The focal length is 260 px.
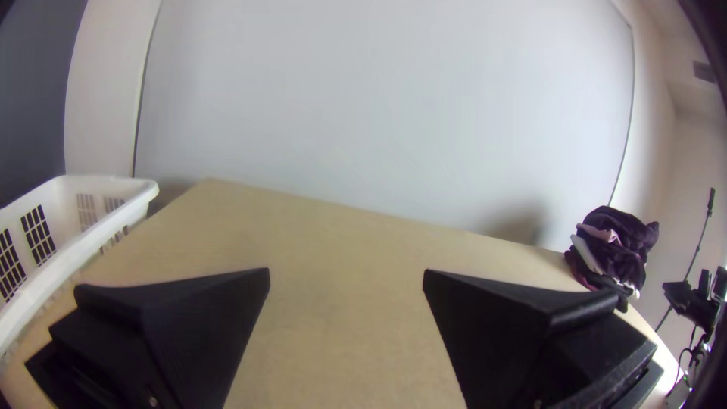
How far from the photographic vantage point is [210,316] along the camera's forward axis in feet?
0.205

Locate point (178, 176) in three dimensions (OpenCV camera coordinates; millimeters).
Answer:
(-491, -98, 653)

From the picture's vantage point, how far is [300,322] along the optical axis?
24.7cm

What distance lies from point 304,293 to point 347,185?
428mm

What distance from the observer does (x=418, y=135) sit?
0.637 metres

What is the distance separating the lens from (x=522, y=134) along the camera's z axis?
633 mm

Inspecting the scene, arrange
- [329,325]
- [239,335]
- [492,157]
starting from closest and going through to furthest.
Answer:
[239,335], [329,325], [492,157]

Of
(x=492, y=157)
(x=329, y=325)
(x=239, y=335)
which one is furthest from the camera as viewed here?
(x=492, y=157)

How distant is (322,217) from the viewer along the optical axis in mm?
492

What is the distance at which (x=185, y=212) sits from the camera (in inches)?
14.87

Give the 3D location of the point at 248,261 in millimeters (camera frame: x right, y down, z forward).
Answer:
(-124, 67, 316)

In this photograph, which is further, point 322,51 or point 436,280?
point 322,51

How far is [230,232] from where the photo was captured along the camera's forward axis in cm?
36.4

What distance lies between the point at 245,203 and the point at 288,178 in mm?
218

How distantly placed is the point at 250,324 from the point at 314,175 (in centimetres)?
59.9

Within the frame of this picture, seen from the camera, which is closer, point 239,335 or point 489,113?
point 239,335

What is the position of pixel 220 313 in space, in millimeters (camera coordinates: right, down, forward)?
(-37, 31, 68)

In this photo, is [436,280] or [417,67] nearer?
[436,280]

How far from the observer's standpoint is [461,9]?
49.3cm

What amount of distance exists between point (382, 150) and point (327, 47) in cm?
29.5

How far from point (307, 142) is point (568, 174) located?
90.5 cm

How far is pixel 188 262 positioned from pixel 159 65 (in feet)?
2.083

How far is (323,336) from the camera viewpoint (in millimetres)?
237
